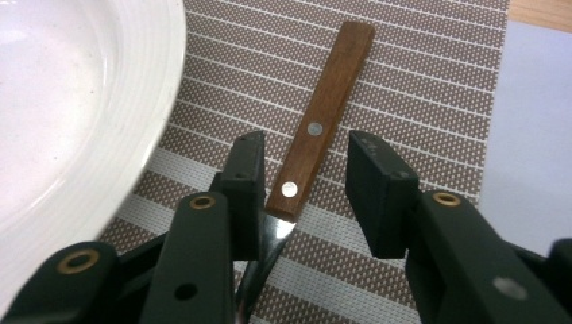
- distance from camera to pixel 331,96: 12.5 cm
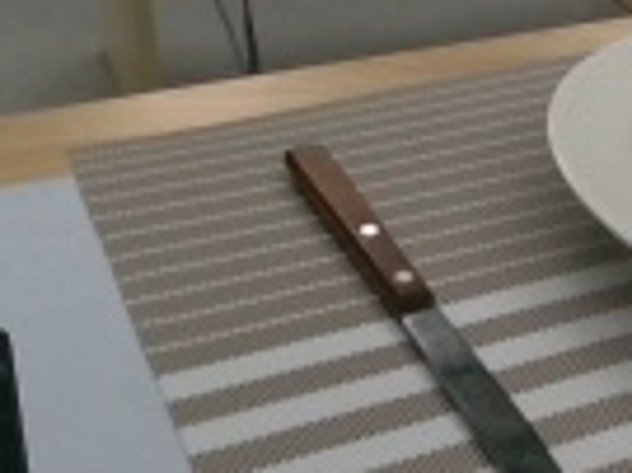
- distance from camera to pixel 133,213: 37.0 cm
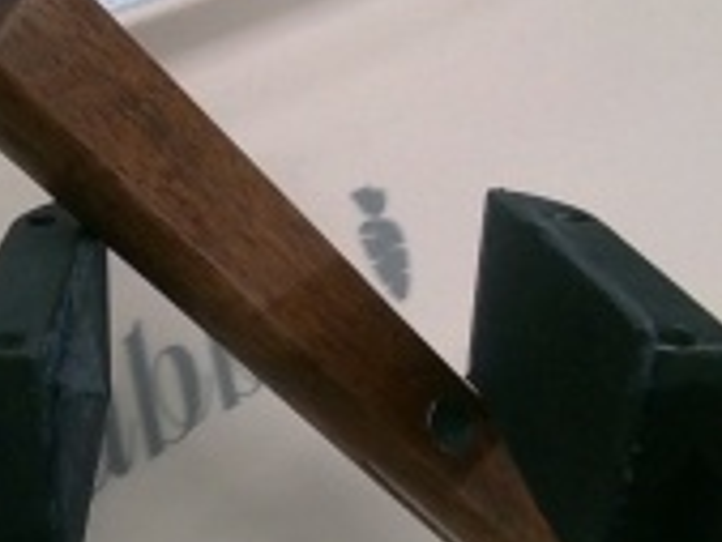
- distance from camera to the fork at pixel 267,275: 8.8 cm
